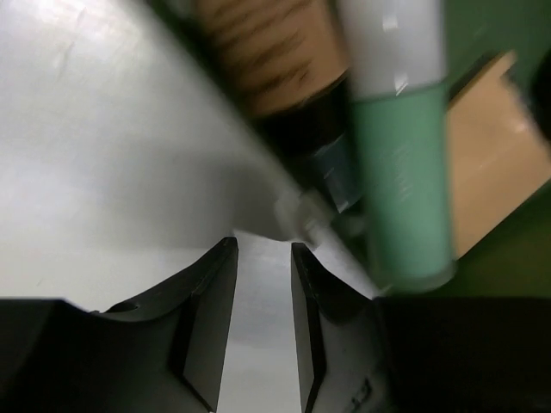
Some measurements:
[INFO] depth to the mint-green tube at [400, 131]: 10.6 cm
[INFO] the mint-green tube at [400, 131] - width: 2.7 cm
